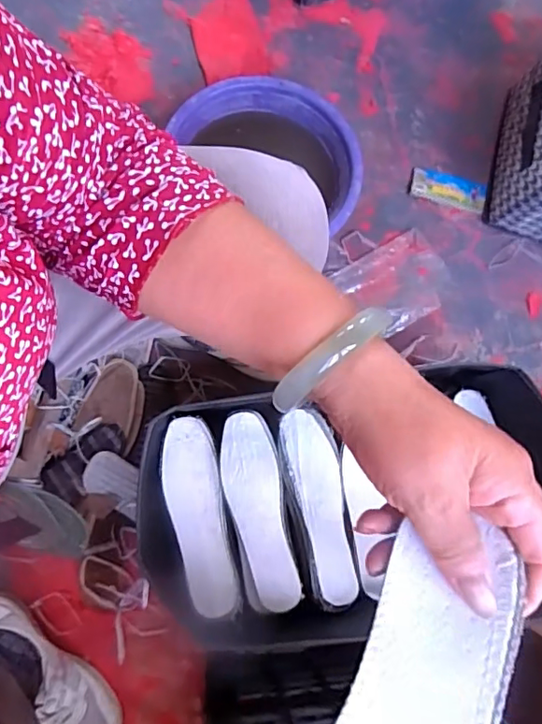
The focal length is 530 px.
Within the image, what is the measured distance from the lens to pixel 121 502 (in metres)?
0.734

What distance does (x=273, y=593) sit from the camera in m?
0.661

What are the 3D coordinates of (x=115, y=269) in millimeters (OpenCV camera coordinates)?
(-92, -55, 297)

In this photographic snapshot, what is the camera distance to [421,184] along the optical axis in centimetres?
91.0

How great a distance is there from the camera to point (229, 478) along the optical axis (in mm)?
670

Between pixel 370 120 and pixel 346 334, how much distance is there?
2.540 feet

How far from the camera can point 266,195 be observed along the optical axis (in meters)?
0.360

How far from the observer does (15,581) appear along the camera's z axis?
0.725 metres

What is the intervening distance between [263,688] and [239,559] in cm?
14.9

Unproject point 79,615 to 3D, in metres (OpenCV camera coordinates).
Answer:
(-0.263, 0.336, 0.730)

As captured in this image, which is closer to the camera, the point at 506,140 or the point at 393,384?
the point at 393,384

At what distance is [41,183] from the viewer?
9.77 inches

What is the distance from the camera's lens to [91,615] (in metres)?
0.730

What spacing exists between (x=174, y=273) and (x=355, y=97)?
0.780 meters

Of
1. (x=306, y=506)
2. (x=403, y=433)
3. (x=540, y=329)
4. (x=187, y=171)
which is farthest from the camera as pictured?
(x=540, y=329)

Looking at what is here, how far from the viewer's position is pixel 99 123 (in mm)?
273

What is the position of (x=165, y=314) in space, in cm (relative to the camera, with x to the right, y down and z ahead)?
(-6.5, -3.0, 31.5)

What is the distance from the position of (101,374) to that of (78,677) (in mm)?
382

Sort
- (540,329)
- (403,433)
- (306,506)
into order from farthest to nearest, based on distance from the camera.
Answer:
(540,329) > (306,506) > (403,433)

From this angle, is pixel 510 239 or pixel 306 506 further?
pixel 510 239

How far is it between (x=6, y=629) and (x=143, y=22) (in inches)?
39.34

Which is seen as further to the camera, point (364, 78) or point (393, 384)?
point (364, 78)

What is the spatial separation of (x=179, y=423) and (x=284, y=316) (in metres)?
0.426
